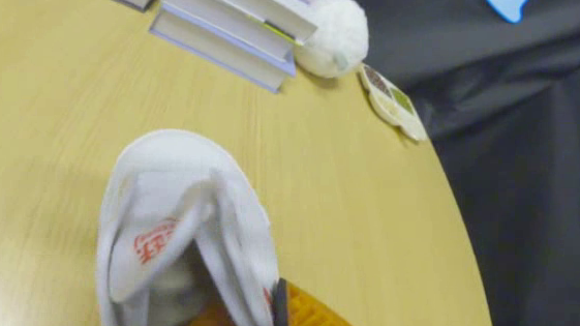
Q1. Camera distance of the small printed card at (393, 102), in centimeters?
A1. 59.1

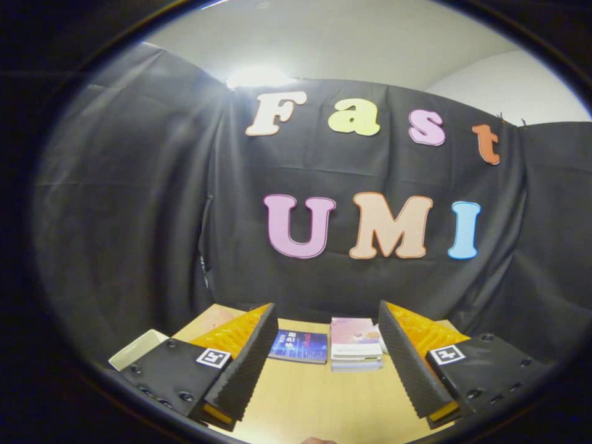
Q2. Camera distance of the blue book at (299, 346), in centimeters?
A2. 56.0

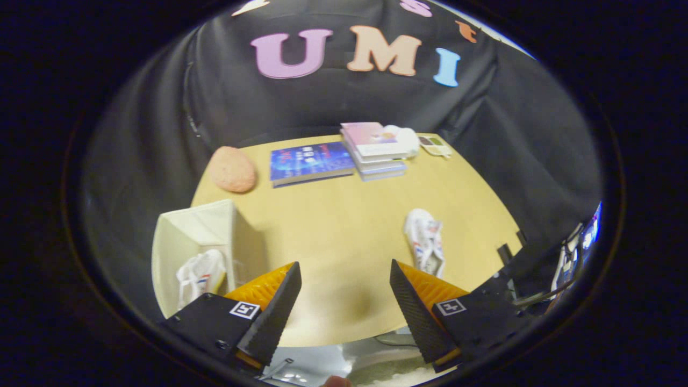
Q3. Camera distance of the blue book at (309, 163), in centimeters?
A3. 54.5

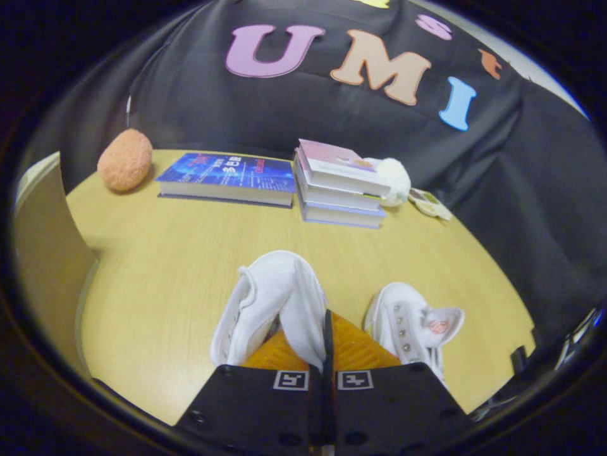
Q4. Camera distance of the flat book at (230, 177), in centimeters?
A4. 36.2

